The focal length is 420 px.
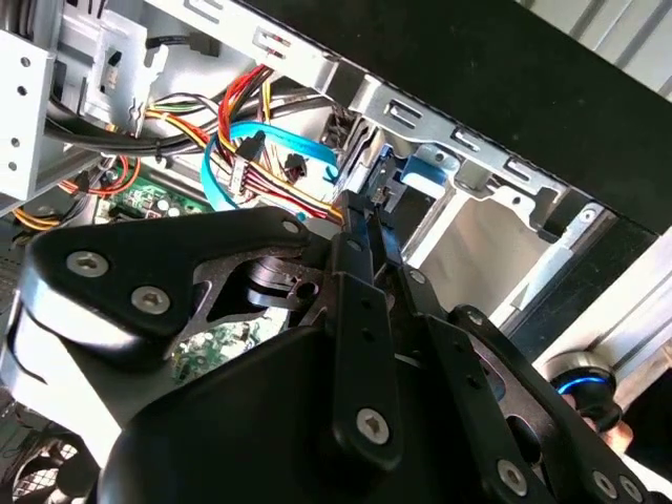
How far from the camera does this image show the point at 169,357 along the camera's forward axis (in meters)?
0.07

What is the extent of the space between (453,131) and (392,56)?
1.27 inches

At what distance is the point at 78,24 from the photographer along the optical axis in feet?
0.86

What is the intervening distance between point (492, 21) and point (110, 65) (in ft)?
0.69

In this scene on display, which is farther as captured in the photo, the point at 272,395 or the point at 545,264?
the point at 545,264

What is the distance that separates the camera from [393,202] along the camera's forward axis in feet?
0.55

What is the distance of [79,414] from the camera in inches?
2.67

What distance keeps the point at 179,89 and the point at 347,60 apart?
0.20 m

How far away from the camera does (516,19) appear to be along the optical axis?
0.12 meters

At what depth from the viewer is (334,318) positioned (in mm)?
87

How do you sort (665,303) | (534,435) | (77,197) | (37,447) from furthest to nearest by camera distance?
1. (665,303)
2. (37,447)
3. (77,197)
4. (534,435)

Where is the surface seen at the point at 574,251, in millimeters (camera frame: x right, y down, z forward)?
(91, 1, 156)

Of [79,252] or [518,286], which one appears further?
[518,286]

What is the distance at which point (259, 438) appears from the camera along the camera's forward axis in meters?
0.06

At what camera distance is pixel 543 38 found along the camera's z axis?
0.12m

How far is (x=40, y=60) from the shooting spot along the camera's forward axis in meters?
0.14

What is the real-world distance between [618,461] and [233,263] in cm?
9.6

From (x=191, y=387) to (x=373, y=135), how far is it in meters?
0.15

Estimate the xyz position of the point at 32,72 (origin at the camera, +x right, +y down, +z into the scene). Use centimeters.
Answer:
(-10.2, -5.9, 13.8)

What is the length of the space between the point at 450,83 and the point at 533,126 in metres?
0.03

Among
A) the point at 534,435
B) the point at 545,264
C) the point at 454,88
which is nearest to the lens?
the point at 534,435

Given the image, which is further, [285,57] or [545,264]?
[545,264]

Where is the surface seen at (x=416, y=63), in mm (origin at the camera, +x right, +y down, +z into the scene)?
(24, -55, 123)
